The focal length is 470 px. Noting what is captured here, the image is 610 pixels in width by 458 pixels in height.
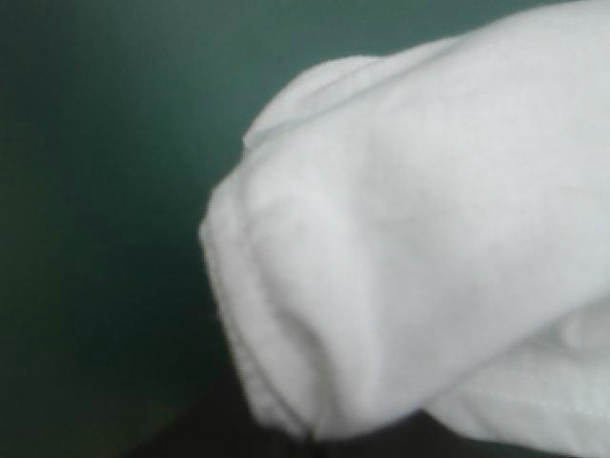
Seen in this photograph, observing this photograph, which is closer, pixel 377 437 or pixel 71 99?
pixel 377 437

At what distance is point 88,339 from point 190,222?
39mm

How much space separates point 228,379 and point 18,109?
98 mm

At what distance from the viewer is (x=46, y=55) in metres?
0.131

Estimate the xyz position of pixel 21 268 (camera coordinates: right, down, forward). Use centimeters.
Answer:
(-7.3, 1.6, 12.4)

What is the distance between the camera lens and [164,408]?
0.120m

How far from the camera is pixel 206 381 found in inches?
4.76

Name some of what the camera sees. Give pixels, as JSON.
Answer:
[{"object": "t-shirt", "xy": [410, 239]}]

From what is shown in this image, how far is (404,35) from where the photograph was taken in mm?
133

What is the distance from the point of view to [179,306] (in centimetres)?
12.3

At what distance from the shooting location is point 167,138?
5.07 inches

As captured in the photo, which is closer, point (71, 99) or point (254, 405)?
point (254, 405)

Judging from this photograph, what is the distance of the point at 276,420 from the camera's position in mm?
68

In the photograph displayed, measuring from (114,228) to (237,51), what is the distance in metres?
0.059

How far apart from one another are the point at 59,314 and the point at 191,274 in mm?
35

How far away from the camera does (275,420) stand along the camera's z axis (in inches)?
2.66

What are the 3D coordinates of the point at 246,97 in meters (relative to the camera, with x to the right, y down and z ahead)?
(-0.015, -0.030, 0.130)

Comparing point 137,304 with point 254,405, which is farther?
point 137,304
